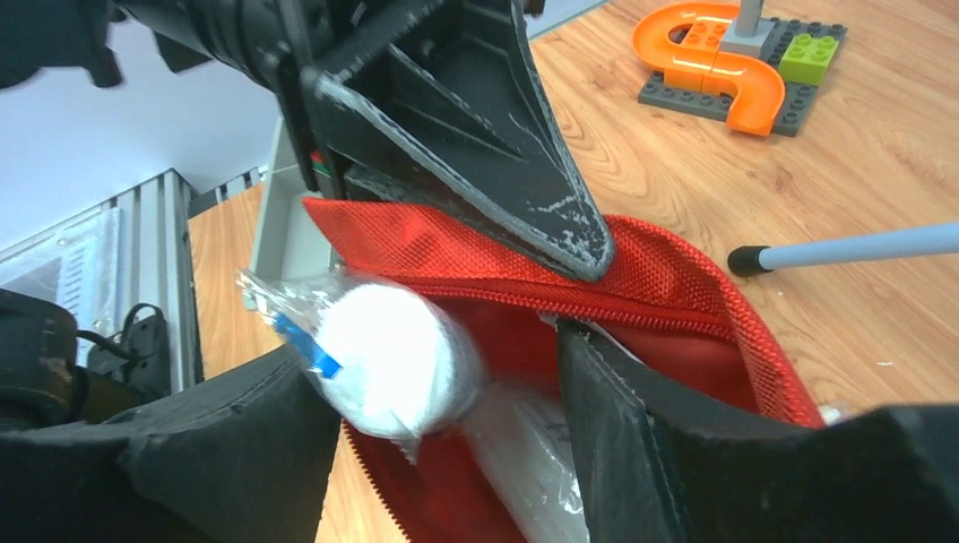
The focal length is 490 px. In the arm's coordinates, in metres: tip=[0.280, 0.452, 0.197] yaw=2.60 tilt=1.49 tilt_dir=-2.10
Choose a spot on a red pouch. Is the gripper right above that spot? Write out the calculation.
Red pouch: pixel (667, 302)
Spot straight below the gripper: (455, 327)
Gap right in the picture ≈ 0.059 m
Gap up in the picture ≈ -0.011 m (as if seen from straight overhead; perspective puts the point's pixel above the landing spot)
Picture right, in the arm's axes = (cos(yaw), sin(yaw)) = (cos(2.60), sin(2.60)) = (-0.857, 0.516)
Picture up, in the arm's axes = (-sin(yaw), cos(yaw)) = (-0.516, -0.857)
Move = gap right × picture right + gap up × picture up = 0.059 × (-0.857, 0.516) + (-0.011) × (-0.516, -0.857) = (-0.045, 0.040) m
Goal = tip + move = (0.280, 0.452) + (-0.045, 0.040) = (0.235, 0.492) m
Distance to move = √((-0.045)² + 0.040²) = 0.060 m
Lined up (within 0.02 m)? 0.060 ≥ 0.02, so no
